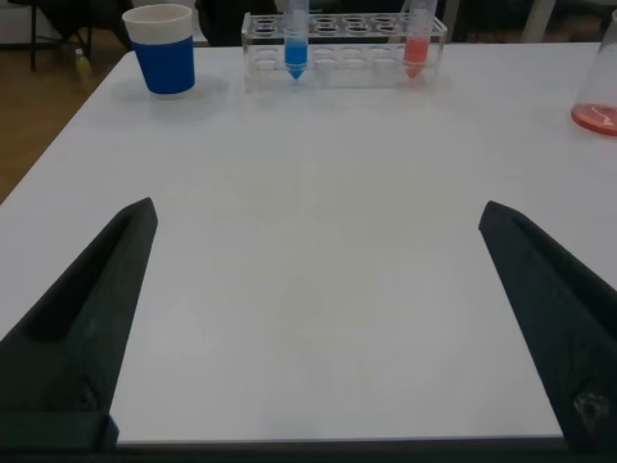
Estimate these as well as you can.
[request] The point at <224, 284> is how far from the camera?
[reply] 0.29 metres
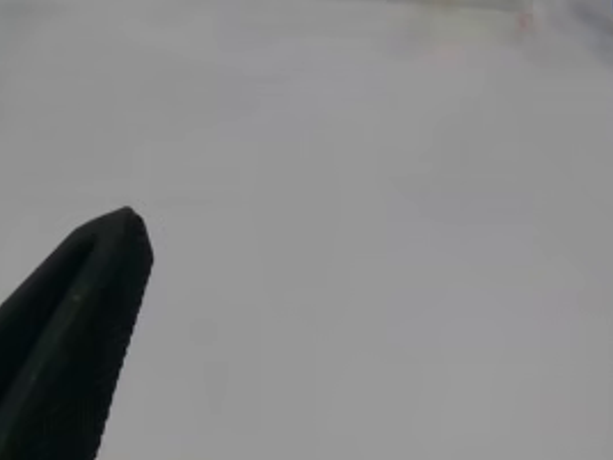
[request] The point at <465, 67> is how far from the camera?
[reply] 0.46 metres
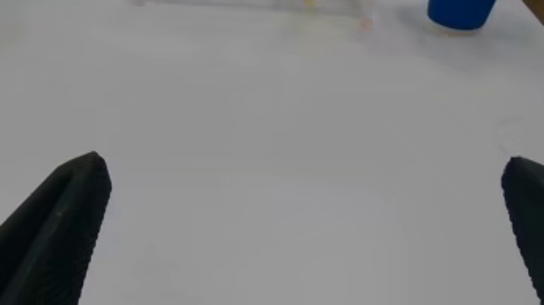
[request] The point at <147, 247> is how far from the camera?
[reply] 0.28 metres
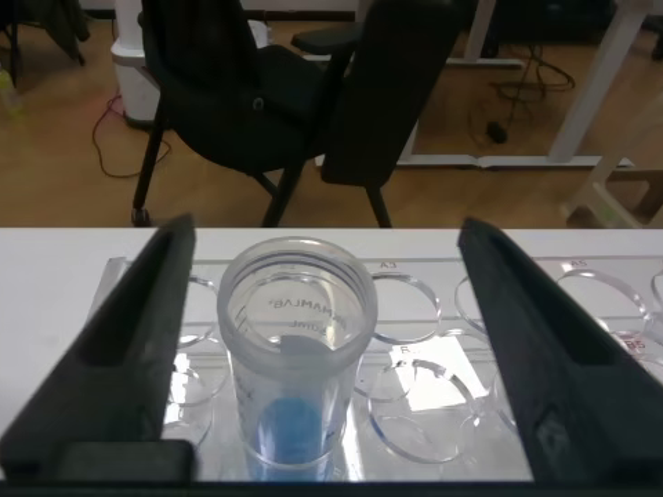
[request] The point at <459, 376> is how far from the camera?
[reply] 0.20 metres
